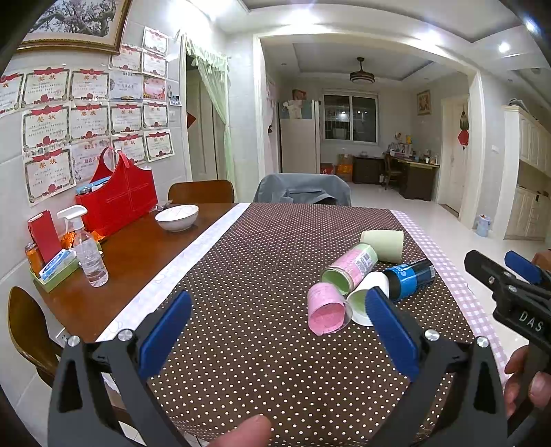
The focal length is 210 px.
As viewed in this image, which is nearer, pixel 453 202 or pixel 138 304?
pixel 138 304

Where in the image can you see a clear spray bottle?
(88, 254)

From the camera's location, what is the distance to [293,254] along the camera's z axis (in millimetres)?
534

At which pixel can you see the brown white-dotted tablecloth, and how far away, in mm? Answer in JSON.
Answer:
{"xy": [276, 247], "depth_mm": 576}

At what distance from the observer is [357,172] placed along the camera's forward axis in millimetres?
4542

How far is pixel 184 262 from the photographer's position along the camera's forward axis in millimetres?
509

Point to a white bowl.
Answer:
(176, 216)

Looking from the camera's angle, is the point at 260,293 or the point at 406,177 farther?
the point at 406,177

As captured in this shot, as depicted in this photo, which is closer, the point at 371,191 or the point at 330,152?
the point at 371,191

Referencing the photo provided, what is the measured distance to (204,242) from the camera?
61.3 cm

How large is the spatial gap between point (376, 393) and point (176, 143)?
5.788 ft

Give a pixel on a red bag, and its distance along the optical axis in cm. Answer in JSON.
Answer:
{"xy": [117, 199], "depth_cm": 72.2}

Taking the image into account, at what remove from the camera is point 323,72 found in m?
3.75

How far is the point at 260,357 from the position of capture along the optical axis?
26.7 cm

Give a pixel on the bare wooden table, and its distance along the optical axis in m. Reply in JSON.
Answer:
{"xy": [114, 275], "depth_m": 0.445}

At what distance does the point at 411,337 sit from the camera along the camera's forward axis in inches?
2.51

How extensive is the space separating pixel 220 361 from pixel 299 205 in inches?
28.42

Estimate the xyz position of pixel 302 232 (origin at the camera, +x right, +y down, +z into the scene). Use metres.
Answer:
(0.079, 0.007, 0.650)

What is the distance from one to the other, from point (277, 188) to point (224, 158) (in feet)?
5.16

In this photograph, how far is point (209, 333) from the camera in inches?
12.14

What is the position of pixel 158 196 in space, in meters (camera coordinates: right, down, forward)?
(-0.821, -0.235, 1.294)

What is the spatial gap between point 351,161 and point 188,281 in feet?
16.59
